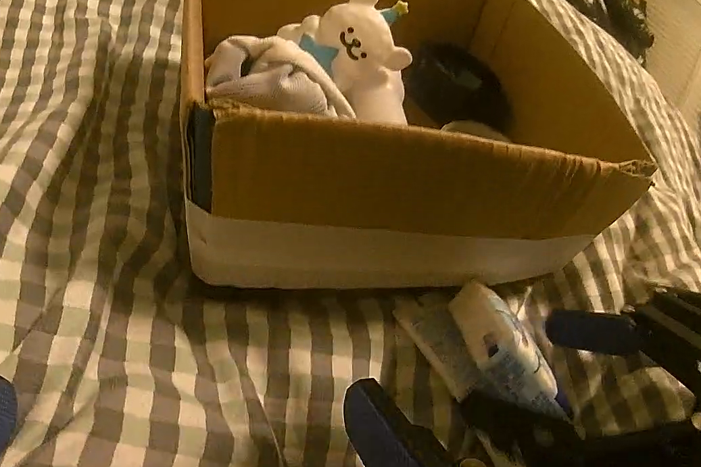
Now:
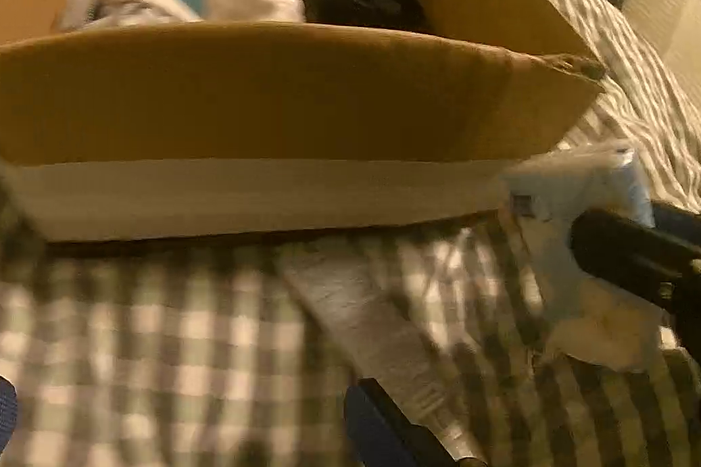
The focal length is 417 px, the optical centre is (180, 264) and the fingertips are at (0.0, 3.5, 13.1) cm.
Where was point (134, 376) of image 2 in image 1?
[284, 412]
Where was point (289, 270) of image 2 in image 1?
[406, 322]
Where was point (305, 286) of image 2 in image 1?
[419, 335]
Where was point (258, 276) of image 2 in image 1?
[382, 326]
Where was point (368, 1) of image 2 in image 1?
[457, 75]
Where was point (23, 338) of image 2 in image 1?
[188, 378]
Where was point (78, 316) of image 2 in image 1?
[235, 358]
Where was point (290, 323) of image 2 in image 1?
[408, 367]
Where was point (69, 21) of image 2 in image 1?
[222, 70]
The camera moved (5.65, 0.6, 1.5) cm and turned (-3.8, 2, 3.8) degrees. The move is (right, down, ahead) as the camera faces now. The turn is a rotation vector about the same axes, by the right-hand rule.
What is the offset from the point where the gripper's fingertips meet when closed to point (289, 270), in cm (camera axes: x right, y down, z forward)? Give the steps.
Match in image 1: (406, 322)
Lens distortion: too large to triangulate
Depth by eye ≈ 16.3 cm
Right of the camera ≈ 4.4 cm
Down from the camera ≈ 0.3 cm
Offset = (right, down, depth) - fingertips = (4.4, 0.3, 16.3) - (0.0, 3.5, 13.1) = (4.4, -3.2, 3.2) cm
Between the fingers? no
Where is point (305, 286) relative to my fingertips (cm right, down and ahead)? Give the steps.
Match in image 1: (419, 335)
Lens distortion: too large to triangulate
Depth by eye ≈ 15.9 cm
Right of the camera = (x - centre x) × depth / focal length = (305 - 180) × 15.9 / 417 = 4.8 cm
Down from the camera = (y - centre y) × depth / focal length = (286 - 264) × 15.9 / 417 = 0.8 cm
Offset = (right, down, depth) - fingertips = (4.8, 0.8, 15.9) - (0.0, 3.5, 13.1) = (4.8, -2.7, 2.8) cm
Between the fingers? no
